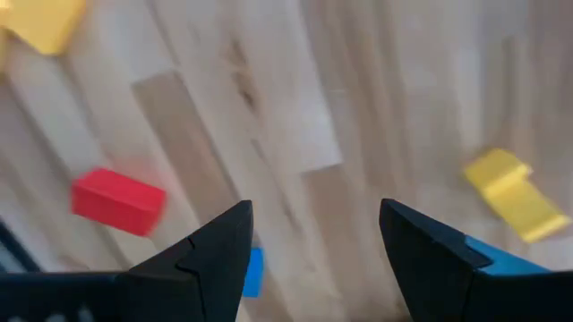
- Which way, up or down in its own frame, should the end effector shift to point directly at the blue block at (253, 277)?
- In the tool frame, the vertical direction toward the blue block at (253, 277) is down.
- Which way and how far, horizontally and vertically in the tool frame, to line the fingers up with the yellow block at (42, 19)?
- Move the gripper 17.0 cm left and 7.7 cm up.
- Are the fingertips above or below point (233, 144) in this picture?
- The fingertips appear below point (233, 144) in the picture.
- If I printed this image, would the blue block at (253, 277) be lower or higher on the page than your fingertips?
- The blue block at (253, 277) is lower in the image.
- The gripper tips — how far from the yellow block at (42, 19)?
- roughly 21.7 cm
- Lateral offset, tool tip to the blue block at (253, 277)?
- Maybe 4.1 cm left.
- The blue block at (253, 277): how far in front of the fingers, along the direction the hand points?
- The blue block at (253, 277) is 9.4 cm ahead.
